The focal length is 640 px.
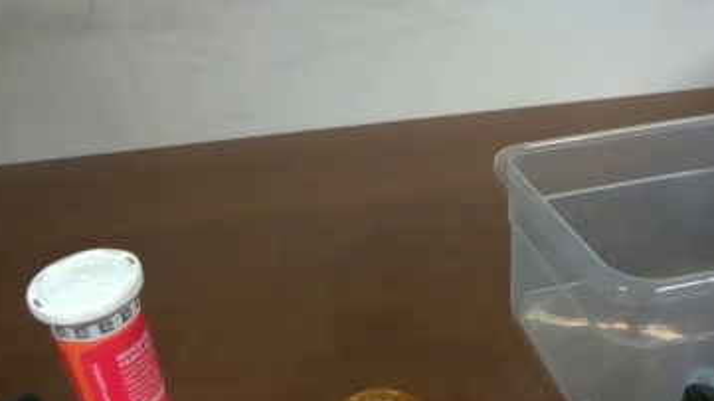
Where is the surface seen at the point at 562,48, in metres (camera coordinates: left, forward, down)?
(-0.200, 0.620, -0.148)

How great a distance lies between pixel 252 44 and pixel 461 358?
363 mm

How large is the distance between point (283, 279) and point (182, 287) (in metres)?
0.07

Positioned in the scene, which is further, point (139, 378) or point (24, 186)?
point (24, 186)

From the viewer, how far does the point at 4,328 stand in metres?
0.40

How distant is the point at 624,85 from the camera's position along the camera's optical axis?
0.65m

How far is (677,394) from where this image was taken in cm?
28.2

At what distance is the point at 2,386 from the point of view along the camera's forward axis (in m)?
0.35

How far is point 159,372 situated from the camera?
21.8 cm

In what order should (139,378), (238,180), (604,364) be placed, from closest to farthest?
(139,378)
(604,364)
(238,180)

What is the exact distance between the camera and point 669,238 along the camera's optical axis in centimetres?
38.4

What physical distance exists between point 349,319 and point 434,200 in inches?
5.84

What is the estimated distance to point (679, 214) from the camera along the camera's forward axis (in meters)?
0.38

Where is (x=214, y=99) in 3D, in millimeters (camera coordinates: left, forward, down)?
(134, 606, -95)

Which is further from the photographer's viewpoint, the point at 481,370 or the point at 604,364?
the point at 481,370

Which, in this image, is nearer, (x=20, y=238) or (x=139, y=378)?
(x=139, y=378)

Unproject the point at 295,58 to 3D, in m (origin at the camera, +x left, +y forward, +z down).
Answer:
(0.056, 0.595, -0.132)

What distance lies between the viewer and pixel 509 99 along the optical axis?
640 mm

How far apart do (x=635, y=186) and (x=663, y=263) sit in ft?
0.21

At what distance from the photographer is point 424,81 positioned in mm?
620

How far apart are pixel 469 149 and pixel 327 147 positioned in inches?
5.10

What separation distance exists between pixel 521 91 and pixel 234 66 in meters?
0.28

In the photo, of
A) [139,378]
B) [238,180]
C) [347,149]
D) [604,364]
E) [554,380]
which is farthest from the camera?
[347,149]
